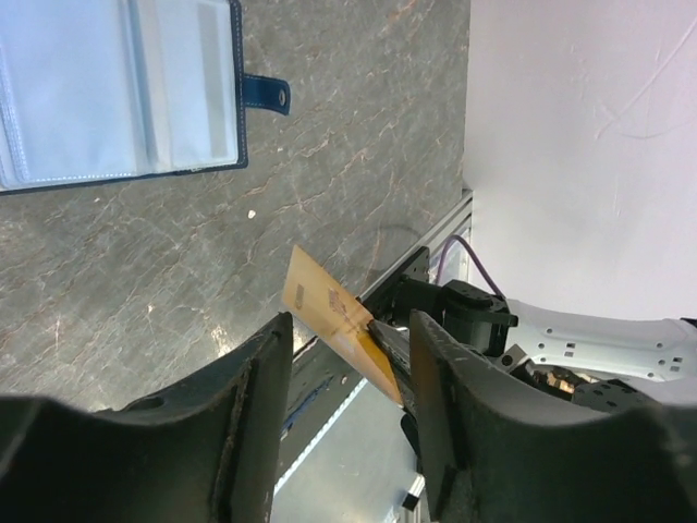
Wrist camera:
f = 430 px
1. What's the depth to point <534, 218> in centimetres? Format: JSON
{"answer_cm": 72.2}
2. What's the depth to point <90, 93> in centimetres? Format: JSON
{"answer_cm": 19.9}
3. What's the depth to point <37, 320> in centimetres? Format: JSON
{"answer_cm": 20.9}
4. What's the depth to point <168, 67> in centimetres? Format: JSON
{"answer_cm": 22.9}
